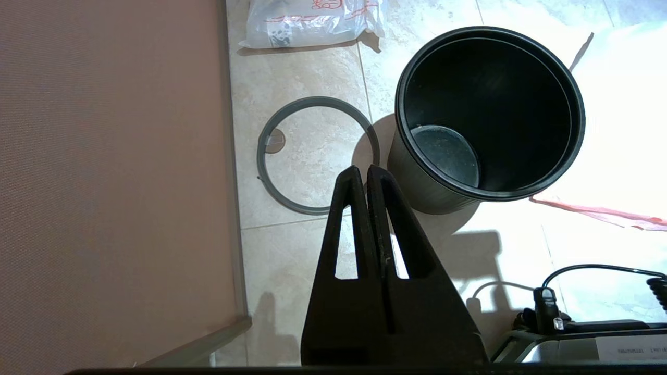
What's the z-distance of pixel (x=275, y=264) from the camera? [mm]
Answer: 666 mm
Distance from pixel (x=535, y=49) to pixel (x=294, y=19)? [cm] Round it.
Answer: 51 cm
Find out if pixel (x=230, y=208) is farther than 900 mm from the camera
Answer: No
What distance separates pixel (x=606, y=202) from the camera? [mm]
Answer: 706 mm
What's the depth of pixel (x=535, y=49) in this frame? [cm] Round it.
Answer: 48 cm
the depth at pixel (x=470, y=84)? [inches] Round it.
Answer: 23 in
